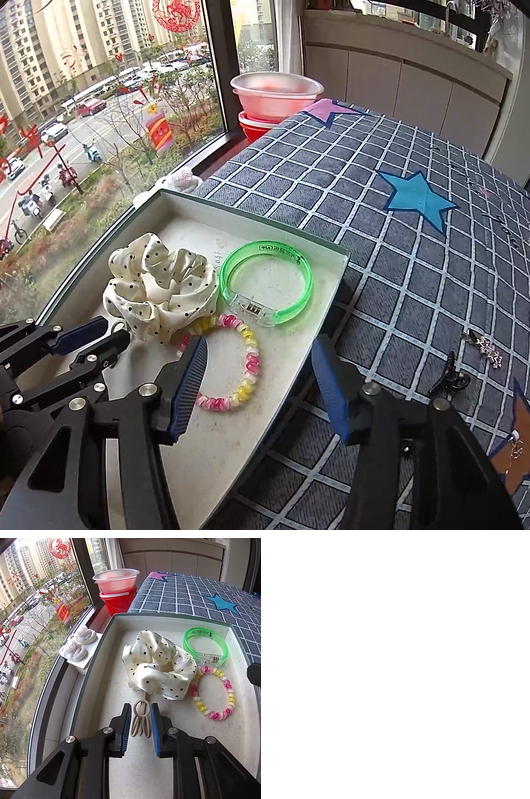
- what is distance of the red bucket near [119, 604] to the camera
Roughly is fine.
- 96 centimetres
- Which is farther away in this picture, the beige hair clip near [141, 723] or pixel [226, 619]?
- pixel [226, 619]
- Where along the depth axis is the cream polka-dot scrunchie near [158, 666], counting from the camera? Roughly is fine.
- 12 centimetres
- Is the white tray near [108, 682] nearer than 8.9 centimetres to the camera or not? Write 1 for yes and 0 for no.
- 0
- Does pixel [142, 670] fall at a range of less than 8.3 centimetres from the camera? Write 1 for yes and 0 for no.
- 0
